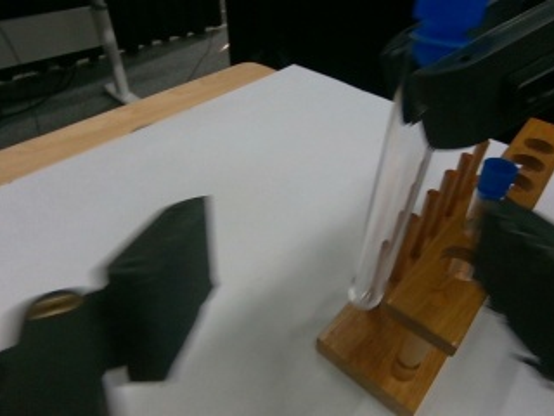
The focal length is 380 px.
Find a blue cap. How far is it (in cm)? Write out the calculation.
Location: (497, 175)
Endpoints: (482, 175), (511, 184)
Apparent size = sqrt((511 - 482)**2 + (184 - 175)**2) = 30 px
Real size ~ 1.5 cm
Distance from the camera = focal length * real size / apparent size = 380 * 1.5 / 30 = 19.0 cm
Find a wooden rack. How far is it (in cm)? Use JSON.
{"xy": [409, 325], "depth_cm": 16.7}
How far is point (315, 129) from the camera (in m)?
0.444
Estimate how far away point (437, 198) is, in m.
0.250
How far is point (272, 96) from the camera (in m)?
0.500
